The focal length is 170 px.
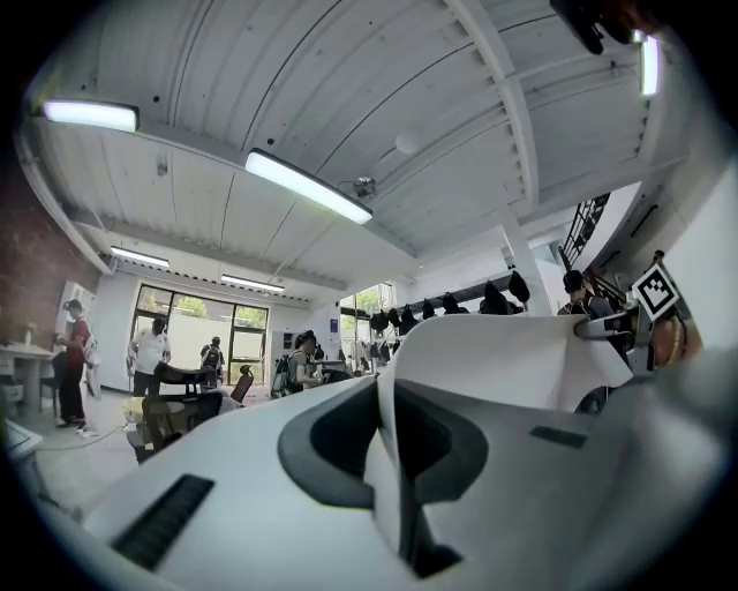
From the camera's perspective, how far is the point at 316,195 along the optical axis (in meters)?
1.31

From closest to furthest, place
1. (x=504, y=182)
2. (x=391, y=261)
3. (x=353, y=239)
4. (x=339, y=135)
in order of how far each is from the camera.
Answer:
(x=339, y=135)
(x=504, y=182)
(x=353, y=239)
(x=391, y=261)

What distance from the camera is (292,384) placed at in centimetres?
159.4

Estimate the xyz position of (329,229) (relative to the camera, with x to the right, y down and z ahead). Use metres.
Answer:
(-0.601, -0.862, 2.244)

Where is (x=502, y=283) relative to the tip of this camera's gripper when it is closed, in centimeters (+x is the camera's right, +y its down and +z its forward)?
(125.9, -14.4, 137.6)

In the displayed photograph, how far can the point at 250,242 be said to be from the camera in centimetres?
229.6

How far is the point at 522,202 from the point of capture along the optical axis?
5.522 ft

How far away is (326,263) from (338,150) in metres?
2.06

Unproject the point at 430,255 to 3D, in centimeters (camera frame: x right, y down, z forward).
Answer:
(90.3, -58.3, 264.0)

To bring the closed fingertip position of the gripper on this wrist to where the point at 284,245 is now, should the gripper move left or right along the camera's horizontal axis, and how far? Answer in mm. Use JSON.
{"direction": "left", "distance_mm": 1388}

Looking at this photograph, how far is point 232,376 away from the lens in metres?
3.16

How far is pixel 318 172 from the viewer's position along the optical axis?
4.717 ft

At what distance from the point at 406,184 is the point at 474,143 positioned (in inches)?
30.75

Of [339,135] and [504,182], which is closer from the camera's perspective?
[339,135]

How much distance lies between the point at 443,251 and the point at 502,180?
1.25 metres

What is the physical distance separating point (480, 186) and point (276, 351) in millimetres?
4854

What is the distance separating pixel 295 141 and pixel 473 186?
185.7cm

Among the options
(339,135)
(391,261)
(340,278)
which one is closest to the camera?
(339,135)

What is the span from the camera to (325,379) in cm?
121.3

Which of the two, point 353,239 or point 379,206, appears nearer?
point 379,206

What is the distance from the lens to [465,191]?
1709 millimetres

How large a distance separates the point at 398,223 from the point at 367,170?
90.3 centimetres

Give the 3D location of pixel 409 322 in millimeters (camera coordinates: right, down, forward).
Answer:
(460, 380, 2148)

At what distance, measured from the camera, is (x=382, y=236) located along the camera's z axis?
224.9 centimetres

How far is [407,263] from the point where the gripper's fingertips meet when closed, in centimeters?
317.2

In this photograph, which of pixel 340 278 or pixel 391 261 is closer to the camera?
pixel 391 261
